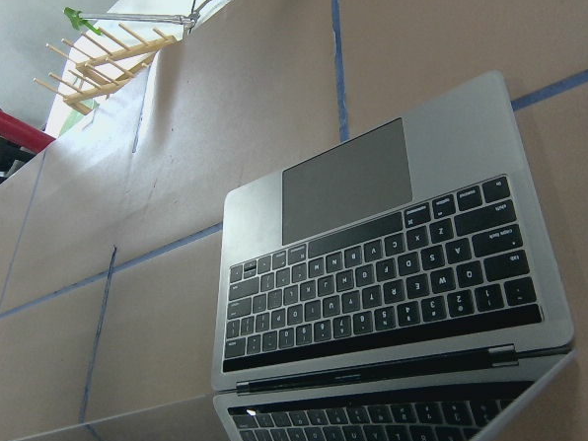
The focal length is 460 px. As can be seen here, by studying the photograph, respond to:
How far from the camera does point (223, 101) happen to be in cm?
62.5

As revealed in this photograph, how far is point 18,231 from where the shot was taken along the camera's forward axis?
0.984 m

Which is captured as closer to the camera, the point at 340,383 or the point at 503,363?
the point at 503,363

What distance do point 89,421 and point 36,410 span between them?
0.498 ft

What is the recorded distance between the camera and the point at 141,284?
1.921ft

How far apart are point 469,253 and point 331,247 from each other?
120mm

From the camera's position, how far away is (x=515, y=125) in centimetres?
32.8

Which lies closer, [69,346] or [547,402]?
[547,402]

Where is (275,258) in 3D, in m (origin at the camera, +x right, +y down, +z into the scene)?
(-0.017, 0.037, 0.434)

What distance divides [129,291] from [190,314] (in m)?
0.143

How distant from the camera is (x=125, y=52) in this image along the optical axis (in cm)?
109.4

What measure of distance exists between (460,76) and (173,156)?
41.8 cm

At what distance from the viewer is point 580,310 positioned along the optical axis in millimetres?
265

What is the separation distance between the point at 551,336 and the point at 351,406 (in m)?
0.138

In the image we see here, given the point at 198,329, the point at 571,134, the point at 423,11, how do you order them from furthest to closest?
1. the point at 198,329
2. the point at 423,11
3. the point at 571,134

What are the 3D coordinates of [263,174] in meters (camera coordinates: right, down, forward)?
(-0.033, -0.052, 0.509)

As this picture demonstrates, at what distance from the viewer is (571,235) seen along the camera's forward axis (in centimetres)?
28.3

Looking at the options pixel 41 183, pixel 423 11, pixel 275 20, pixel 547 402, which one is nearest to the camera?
pixel 547 402

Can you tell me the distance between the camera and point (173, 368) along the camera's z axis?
485 millimetres

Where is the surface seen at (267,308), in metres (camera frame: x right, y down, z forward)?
(-0.024, 0.080, 0.417)

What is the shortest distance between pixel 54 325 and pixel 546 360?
2.237 feet

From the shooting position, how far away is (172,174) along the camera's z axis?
0.641 m

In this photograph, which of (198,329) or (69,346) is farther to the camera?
(69,346)
